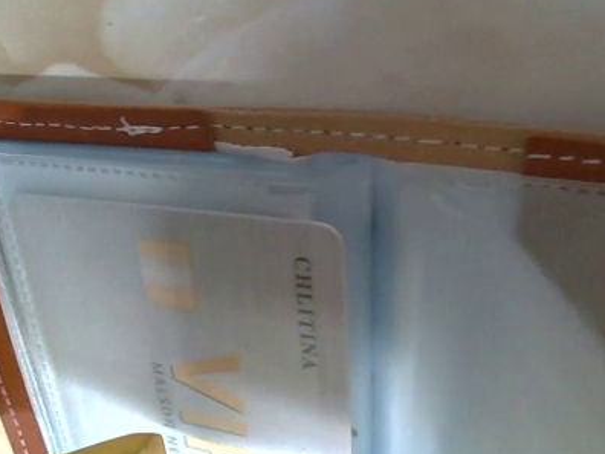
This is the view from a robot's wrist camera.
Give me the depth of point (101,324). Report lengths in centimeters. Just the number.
10.0
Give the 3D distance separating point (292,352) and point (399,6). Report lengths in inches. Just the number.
2.0
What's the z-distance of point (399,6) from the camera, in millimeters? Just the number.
76
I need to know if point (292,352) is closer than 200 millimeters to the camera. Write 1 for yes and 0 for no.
1
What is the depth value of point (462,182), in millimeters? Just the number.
80
